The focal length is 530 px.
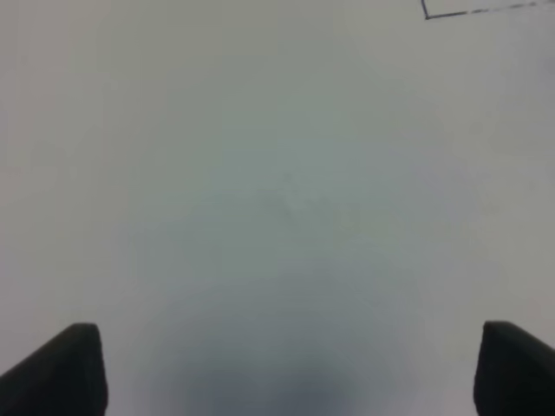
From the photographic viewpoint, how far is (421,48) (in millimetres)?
431

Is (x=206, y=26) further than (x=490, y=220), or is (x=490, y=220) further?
(x=206, y=26)

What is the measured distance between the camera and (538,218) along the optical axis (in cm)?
38.0

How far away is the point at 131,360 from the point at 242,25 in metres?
0.28

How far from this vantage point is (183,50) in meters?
0.44

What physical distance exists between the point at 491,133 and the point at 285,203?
0.17m

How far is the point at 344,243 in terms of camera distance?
14.94 inches

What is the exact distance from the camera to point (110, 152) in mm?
412

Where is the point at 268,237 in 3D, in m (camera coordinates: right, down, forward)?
(-0.006, 0.023, 0.384)

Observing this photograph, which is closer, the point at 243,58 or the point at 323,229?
the point at 323,229

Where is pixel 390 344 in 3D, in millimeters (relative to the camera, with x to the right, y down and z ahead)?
(76, 93, 355)

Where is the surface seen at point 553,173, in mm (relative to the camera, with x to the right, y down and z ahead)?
(203, -23, 391)

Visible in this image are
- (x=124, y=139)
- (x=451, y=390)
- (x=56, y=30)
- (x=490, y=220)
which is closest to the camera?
(x=451, y=390)

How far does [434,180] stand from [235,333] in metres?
0.18

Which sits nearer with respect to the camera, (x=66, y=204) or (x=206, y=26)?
(x=66, y=204)

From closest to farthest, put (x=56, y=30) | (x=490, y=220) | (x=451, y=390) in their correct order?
(x=451, y=390) < (x=490, y=220) < (x=56, y=30)

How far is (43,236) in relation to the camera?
1.281ft

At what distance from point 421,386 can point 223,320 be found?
0.14 m

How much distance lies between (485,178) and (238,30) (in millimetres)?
231

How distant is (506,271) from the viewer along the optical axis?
36.8 cm

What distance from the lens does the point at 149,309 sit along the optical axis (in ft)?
1.21

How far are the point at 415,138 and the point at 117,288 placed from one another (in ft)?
0.81

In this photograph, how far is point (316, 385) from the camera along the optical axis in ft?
1.14
